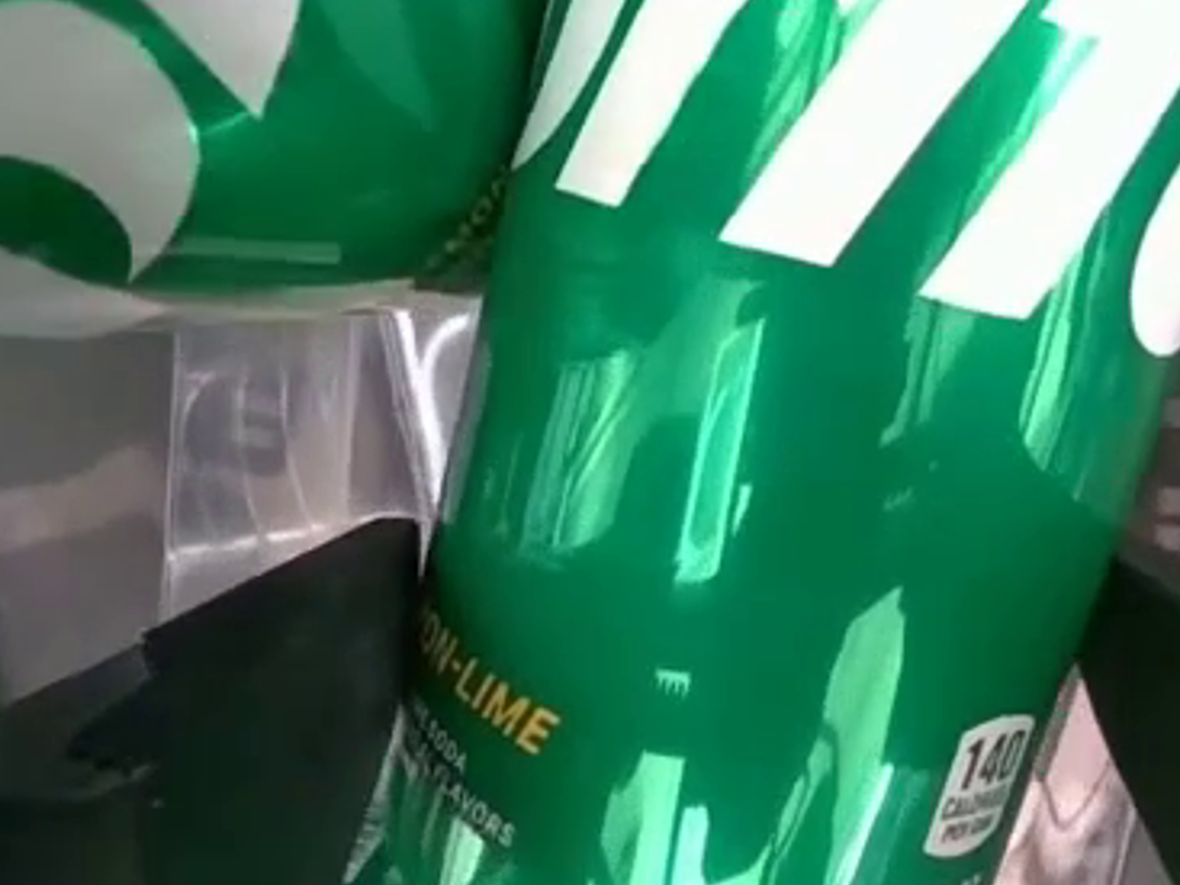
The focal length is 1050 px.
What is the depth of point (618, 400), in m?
0.077
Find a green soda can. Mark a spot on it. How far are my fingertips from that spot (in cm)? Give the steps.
Where the fingertips would meet: at (753, 574), depth ~ 11.0 cm
Green soda can: at (921, 17), depth ~ 6.9 cm
Ahead = object depth - fingertip depth = 6.9 - 11.0 = -4.1 cm
Right of the fingertips ~ 0.8 cm
Down from the fingertips ~ -4.4 cm
Total distance = sqrt(ahead**2 + right**2 + down**2) = sqrt((-4.1)**2 + 0.8**2 + (-4.4)**2) = 6.1 cm
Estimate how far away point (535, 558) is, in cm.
8.2
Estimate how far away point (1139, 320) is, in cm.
7.8
